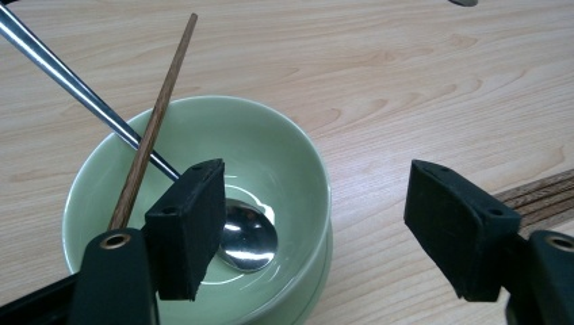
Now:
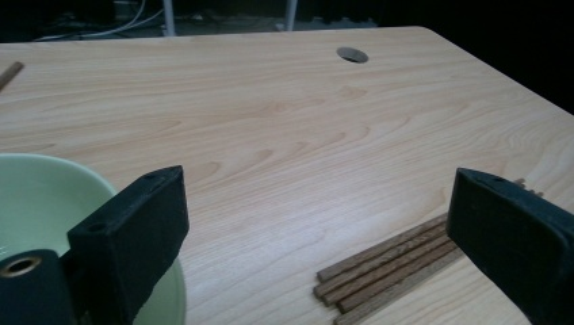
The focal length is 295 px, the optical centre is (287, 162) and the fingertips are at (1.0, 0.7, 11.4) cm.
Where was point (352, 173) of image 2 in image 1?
[465, 127]
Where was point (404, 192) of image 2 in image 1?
[519, 148]
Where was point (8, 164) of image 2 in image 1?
[215, 104]
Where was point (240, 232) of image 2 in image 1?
[367, 173]
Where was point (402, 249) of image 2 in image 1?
[520, 202]
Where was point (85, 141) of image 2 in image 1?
[223, 85]
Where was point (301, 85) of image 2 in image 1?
[407, 33]
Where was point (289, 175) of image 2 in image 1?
[404, 125]
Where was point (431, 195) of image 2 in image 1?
[548, 153]
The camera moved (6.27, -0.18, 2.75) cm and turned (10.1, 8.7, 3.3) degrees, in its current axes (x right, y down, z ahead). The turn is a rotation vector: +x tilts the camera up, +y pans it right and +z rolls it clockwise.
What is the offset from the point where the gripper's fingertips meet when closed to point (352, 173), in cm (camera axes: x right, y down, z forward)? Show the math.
Match in image 1: (465, 127)
Lens distortion: small
Corrected for the turn = (465, 127) rotated by (-10.1, -8.7, -3.3) degrees = (407, 172)
Shift in x = 407 - 352 = 55 px
Pixels from centre = 407 - 287 = 120 px
Depth = (focal length × move right - pixels from centre × move ahead) / shift = (295 × 6.27 - 120 × 2.75) / 55 = (1849.65 - 330) / 55 = 1519.65 / 55 = 27.6 cm
Right of the camera = (x - centre x) × depth / focal length = (352 - 287) × 27.6 / 295 = 6.1 cm
Down from the camera = (y - centre y) × depth / focal length = (173 - 162) × 27.6 / 295 = 1.0 cm
From the fingertips = (right, down, depth) - fingertips = (6.1, 1.0, 27.6) - (1.0, 0.7, 11.4) = (5.1, 0.3, 16.2) cm
Between the fingers? no
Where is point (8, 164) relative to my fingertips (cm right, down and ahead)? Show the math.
Match in image 1: (215, 104)
Lens distortion: small
Corrected for the turn = (215, 104) rotated by (-10.1, -8.7, -3.3) degrees = (165, 161)
Shift in x = 165 - 8 = 157 px
Pixels from centre = 165 - 287 = -122 px
Depth = (focal length × move right - pixels from centre × move ahead) / shift = (295 × 6.27 - (-122) × 2.75) / 157 = (1849.65 - (-335.5)) / 157 = 2185.15 / 157 = 13.9 cm
Right of the camera ≈ -13.3 cm
Down from the camera ≈ 0.1 cm
From the fingertips = (right, down, depth) - fingertips = (-13.3, 0.1, 13.9) - (1.0, 0.7, 11.4) = (-14.3, -0.6, 2.5) cm
Between the fingers? no
